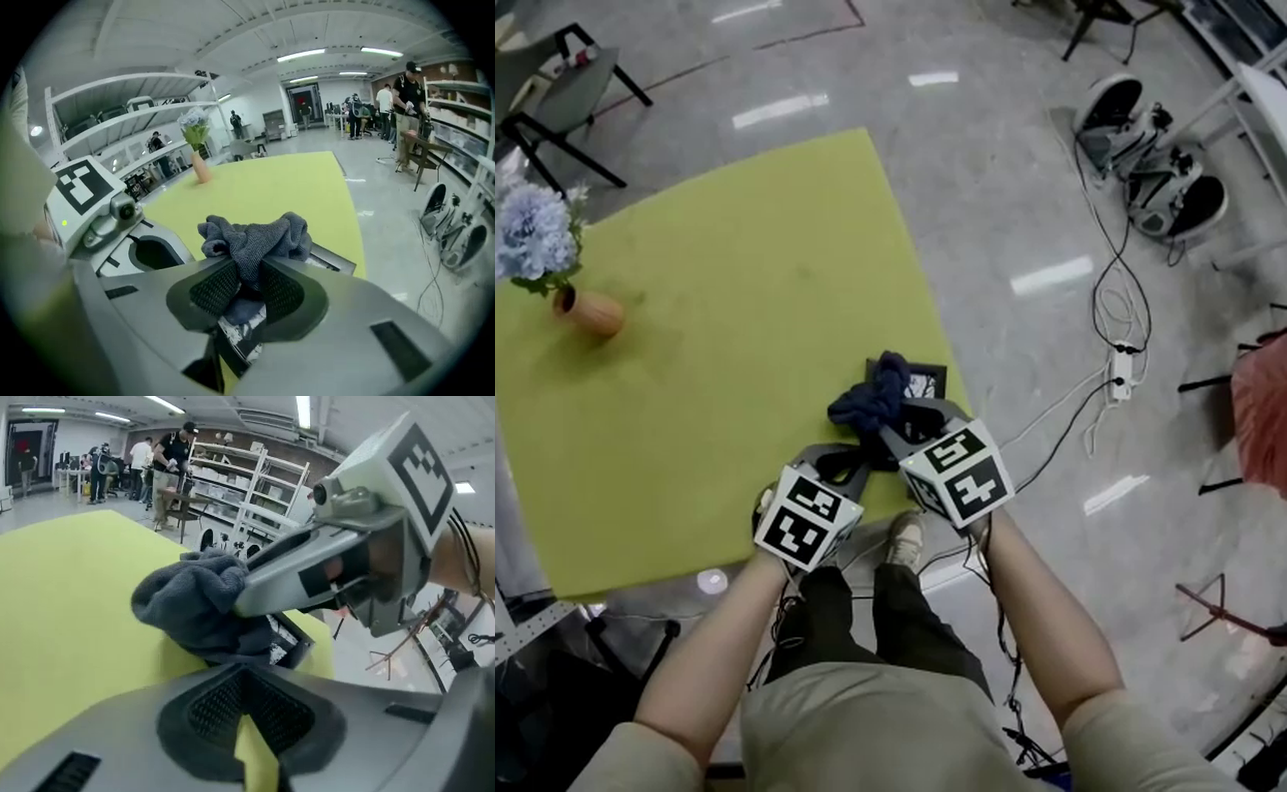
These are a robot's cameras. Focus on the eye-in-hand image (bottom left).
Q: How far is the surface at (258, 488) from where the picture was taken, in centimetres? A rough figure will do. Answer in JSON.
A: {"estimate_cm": 337}
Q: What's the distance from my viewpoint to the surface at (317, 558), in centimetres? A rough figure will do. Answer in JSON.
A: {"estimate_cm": 10}
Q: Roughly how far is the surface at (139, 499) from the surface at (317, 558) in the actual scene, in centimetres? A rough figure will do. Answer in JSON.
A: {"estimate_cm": 491}
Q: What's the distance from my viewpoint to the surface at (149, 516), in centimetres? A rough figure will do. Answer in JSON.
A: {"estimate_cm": 253}
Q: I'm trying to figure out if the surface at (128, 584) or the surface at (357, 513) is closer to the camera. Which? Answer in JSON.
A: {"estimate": "surface at (357, 513)"}
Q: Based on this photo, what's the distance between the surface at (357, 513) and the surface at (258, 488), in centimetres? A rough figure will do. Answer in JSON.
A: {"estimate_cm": 413}
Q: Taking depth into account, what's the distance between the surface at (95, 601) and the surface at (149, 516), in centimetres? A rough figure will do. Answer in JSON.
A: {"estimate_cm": 336}
